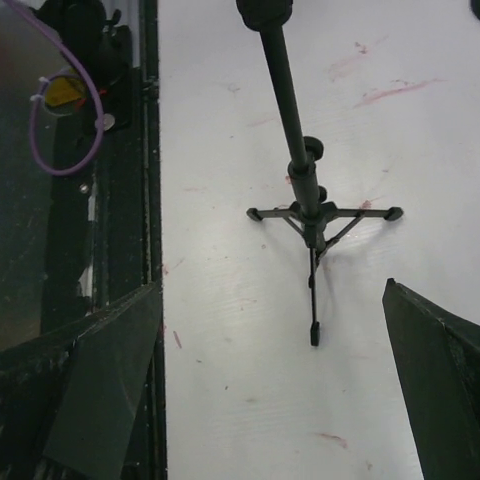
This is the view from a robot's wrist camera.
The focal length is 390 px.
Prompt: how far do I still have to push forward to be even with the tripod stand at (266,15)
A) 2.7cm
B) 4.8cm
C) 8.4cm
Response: C

